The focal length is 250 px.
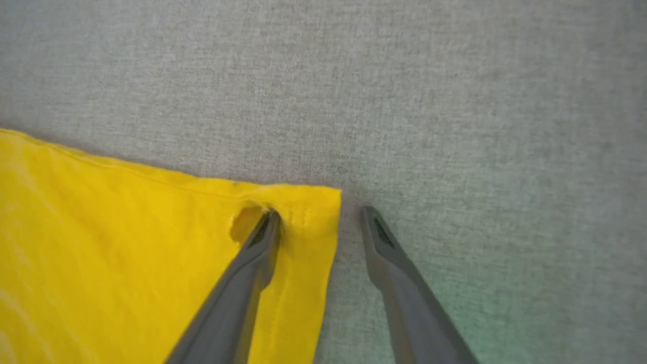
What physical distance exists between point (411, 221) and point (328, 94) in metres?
0.070

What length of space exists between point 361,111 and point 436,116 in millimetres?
32

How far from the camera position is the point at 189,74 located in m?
0.136

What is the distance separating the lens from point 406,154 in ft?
0.362

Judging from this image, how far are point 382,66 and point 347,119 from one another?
28 millimetres

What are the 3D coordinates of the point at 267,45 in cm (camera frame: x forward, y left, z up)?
(12.6, 2.9, 8.0)

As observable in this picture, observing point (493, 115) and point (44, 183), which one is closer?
point (493, 115)

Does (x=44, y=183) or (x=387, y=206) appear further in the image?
(x=44, y=183)

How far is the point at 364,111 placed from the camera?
115 millimetres

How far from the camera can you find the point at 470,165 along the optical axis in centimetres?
10.4

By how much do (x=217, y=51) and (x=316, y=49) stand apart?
56 millimetres

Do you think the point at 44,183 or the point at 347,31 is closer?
the point at 347,31

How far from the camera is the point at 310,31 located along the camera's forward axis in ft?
0.396

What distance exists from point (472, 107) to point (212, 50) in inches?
5.23

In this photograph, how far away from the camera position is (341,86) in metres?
0.117

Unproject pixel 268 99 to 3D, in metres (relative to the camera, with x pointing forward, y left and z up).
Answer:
(0.126, 0.029, 0.052)

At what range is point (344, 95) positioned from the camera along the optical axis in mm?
117

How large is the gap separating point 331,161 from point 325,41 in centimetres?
5.8

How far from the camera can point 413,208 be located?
0.109 metres

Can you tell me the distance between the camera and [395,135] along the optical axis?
0.367ft

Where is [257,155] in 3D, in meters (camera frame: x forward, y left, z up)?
(0.125, 0.034, 0.023)
